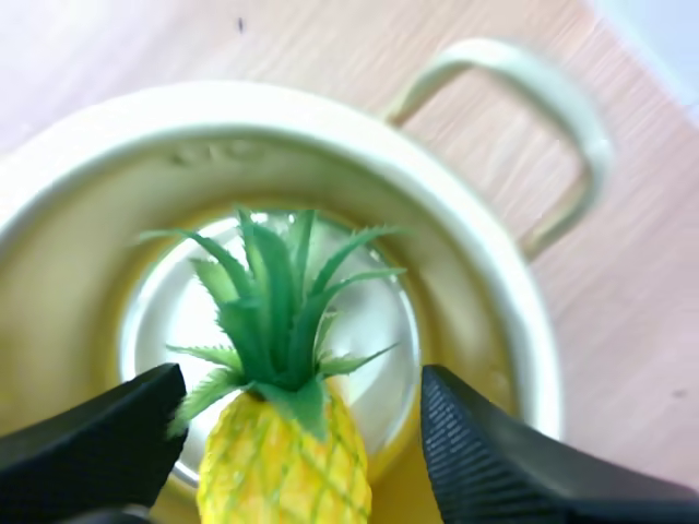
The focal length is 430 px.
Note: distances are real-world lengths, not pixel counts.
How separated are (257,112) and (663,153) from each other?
0.179m

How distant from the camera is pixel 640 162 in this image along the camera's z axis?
183 millimetres

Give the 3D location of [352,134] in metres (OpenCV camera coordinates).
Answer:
(0.000, -0.032, 0.103)

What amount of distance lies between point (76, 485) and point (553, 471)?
0.077m

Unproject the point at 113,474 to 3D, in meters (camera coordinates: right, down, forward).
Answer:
(-0.047, 0.041, 0.082)

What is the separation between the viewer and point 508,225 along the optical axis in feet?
0.596

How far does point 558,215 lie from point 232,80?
0.151 meters

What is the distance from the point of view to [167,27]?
17.6cm

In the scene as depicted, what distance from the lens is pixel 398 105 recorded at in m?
0.179

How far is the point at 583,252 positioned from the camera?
0.600 feet

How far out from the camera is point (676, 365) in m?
0.184

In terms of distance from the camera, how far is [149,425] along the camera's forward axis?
0.313ft

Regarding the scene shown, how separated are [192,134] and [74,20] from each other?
122mm

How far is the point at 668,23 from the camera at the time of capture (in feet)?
0.593

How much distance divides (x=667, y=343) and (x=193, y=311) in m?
0.205

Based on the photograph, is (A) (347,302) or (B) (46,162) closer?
(B) (46,162)

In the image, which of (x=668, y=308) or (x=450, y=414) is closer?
(x=450, y=414)

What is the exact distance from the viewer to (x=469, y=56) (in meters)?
0.180

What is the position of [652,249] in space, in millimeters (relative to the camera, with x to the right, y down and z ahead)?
(132, -7, 184)
